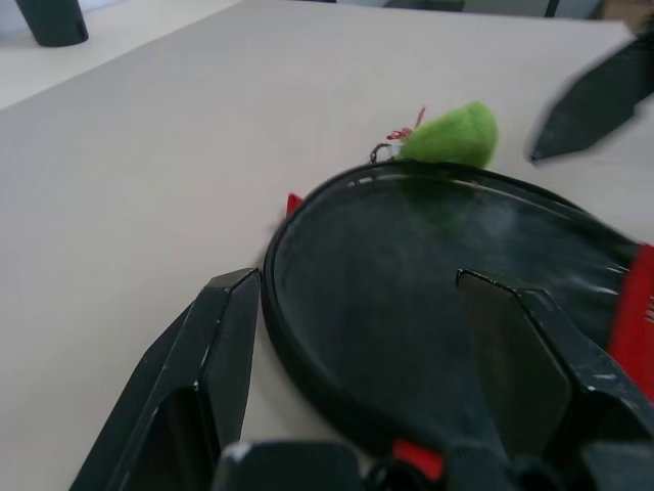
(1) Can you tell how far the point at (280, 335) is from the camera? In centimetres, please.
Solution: Maybe 16.3 centimetres.
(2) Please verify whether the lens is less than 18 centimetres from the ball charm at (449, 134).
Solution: No
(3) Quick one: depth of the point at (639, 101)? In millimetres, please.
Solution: Roughly 147 millimetres from the viewpoint.
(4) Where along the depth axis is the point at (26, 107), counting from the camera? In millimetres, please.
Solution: About 365 millimetres.
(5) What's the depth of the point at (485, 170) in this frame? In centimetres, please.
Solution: The camera is 25.4 centimetres from the point at (485, 170).
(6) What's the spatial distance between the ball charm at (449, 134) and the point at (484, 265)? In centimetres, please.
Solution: Around 8.8 centimetres.
